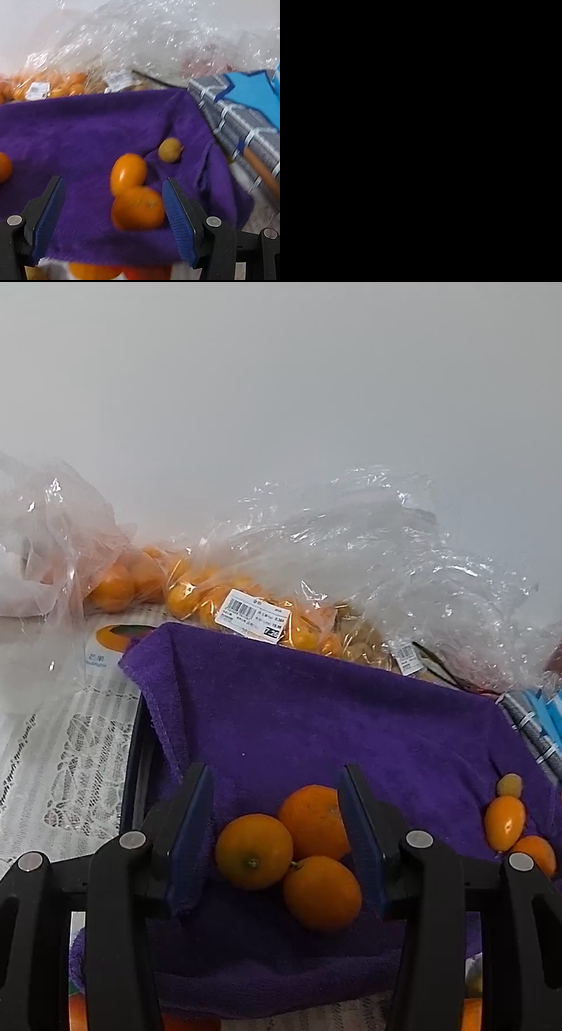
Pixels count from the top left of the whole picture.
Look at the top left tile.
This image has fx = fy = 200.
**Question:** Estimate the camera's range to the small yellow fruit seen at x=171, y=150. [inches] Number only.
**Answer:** 7.9

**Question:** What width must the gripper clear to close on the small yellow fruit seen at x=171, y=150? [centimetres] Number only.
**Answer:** 2.7

